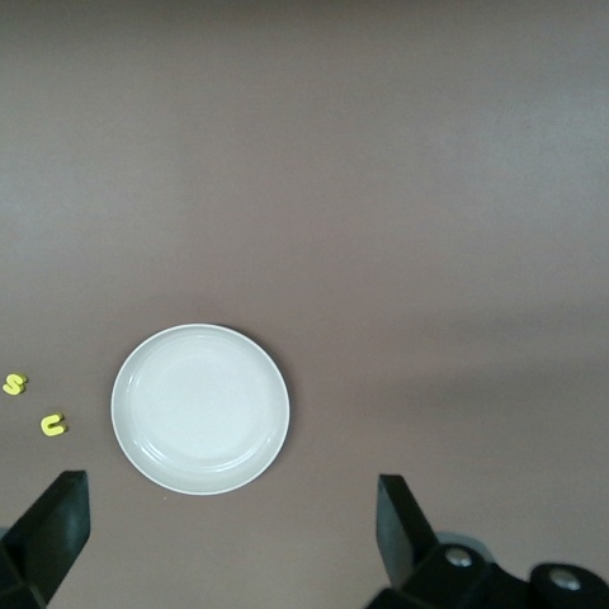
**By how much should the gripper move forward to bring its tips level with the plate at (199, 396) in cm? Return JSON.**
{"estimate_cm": 38.9}

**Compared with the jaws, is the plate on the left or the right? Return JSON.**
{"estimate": "left"}

